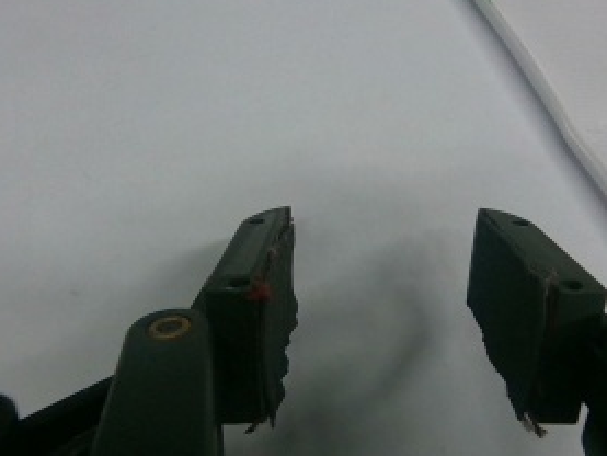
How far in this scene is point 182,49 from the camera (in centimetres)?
15.3

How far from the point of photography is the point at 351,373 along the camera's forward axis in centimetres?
11.0

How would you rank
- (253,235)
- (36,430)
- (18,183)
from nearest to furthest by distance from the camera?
(36,430)
(253,235)
(18,183)

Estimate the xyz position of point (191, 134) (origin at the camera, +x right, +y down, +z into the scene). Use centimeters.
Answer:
(-3.2, -2.7, 13.8)

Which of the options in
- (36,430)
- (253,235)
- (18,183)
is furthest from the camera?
(18,183)

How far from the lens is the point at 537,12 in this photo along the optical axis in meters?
0.164

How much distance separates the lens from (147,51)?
15.2 cm

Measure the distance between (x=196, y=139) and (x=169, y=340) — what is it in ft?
0.273

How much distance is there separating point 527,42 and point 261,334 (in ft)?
0.469

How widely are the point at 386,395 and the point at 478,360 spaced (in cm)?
2.4

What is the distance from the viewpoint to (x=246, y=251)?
0.084 m

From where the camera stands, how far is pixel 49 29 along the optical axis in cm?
15.5

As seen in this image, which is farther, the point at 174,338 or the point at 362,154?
the point at 362,154

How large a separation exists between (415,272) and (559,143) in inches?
2.60

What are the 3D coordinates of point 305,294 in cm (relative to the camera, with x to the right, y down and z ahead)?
(0.1, 1.7, 11.8)

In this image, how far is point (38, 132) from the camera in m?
0.138

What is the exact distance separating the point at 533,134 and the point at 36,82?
15.0 centimetres

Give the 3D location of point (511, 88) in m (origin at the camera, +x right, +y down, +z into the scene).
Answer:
(0.068, -0.045, 0.150)

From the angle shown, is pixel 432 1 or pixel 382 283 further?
pixel 432 1

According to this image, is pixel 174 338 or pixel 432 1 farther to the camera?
pixel 432 1

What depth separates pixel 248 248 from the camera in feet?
0.276

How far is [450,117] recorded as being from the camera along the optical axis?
0.144 meters

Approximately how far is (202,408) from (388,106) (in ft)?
0.372
